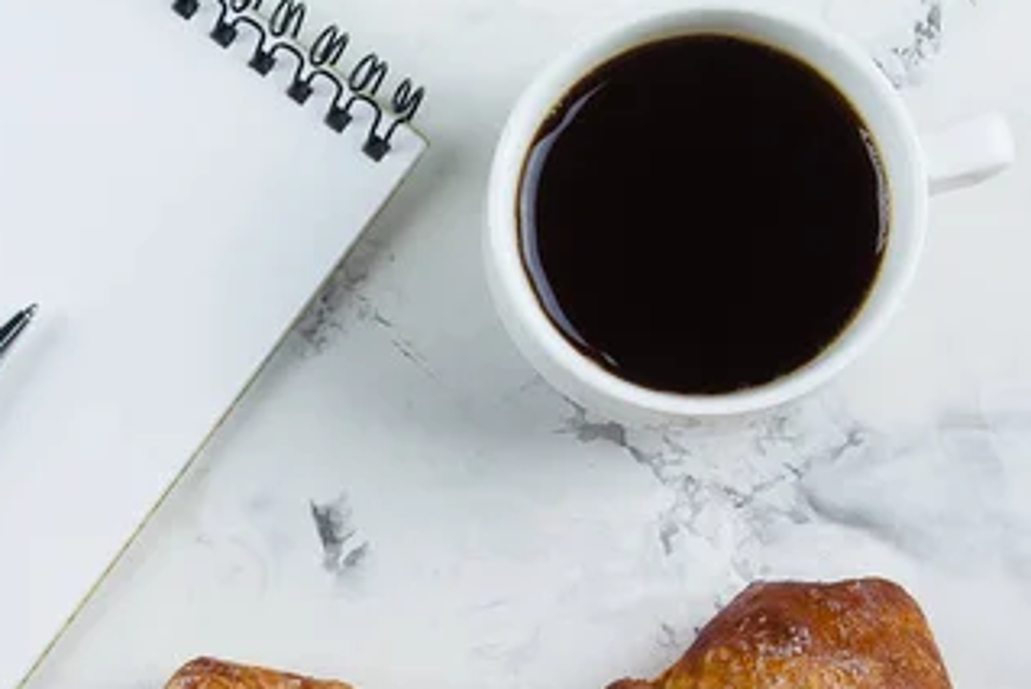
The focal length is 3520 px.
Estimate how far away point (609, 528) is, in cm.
76.5
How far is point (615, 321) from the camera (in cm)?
72.3
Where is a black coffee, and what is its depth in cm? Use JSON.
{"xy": [702, 215], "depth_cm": 72.0}
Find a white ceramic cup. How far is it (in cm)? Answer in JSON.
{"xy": [861, 95], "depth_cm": 71.4}
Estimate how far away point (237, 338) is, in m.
0.760
